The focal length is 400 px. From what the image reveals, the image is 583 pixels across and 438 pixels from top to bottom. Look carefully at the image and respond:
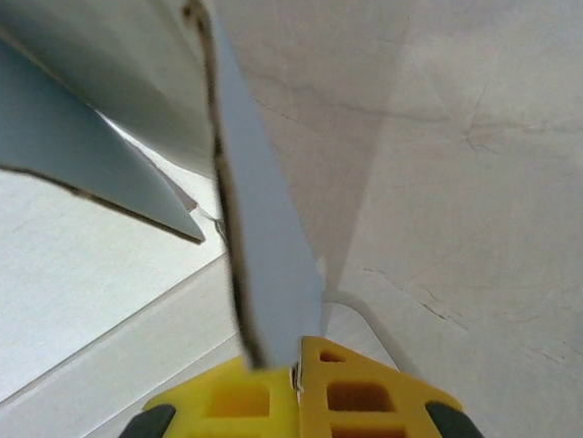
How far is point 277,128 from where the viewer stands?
0.175 m

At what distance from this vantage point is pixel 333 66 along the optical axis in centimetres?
18.0

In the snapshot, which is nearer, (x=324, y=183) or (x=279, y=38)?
(x=324, y=183)

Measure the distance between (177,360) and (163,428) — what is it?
0.097m

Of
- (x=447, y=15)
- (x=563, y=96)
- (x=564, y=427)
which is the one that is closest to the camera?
(x=564, y=427)

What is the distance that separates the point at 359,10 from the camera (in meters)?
0.188

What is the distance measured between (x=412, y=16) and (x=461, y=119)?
0.058 meters

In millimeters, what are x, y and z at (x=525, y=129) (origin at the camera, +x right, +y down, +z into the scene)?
(90, -34, 152)

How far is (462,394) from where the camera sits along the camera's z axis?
0.128 meters

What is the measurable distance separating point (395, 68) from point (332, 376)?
0.143m

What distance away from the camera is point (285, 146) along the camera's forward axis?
17.1 cm

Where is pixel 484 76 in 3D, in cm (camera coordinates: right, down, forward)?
(8.0, -5.9, 16.3)

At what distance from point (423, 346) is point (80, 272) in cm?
14.1

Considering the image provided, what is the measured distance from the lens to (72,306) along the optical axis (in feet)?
0.543

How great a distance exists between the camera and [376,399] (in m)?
0.072

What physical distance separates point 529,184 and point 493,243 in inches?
1.05

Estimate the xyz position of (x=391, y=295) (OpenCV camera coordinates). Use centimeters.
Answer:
(3.5, 2.7, 14.2)

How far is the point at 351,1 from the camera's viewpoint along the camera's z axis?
0.191 metres

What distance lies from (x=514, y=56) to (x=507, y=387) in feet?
0.423

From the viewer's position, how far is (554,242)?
0.137 meters

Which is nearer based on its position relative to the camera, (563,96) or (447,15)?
(563,96)

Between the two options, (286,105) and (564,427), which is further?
(286,105)

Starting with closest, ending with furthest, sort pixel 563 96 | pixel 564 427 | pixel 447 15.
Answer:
pixel 564 427 < pixel 563 96 < pixel 447 15
